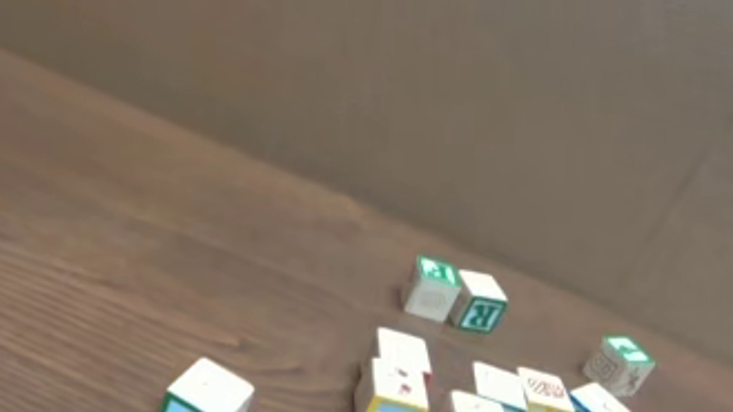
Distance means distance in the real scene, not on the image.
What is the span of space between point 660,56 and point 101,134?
1.409ft

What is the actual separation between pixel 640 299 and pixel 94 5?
1.753 ft

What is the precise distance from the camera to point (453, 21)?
1.895ft

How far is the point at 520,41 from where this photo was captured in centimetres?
57.2

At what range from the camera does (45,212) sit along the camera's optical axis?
437mm

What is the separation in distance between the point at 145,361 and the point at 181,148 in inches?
10.76

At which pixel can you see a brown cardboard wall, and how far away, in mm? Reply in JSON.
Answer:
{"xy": [511, 38], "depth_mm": 573}

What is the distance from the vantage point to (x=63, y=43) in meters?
0.650

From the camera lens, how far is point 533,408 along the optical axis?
0.404m

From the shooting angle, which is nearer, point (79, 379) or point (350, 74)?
point (79, 379)

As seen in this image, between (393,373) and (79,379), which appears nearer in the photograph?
(79,379)

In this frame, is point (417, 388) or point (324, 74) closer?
point (417, 388)

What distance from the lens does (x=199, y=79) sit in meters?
0.635

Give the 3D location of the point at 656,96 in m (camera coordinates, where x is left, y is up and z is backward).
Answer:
(-0.219, 0.082, -0.566)

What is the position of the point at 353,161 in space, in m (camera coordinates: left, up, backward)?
(0.012, 0.038, -0.632)

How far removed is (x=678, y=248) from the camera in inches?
23.67

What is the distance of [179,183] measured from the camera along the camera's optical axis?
0.540 metres

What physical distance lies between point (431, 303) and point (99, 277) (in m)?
0.218
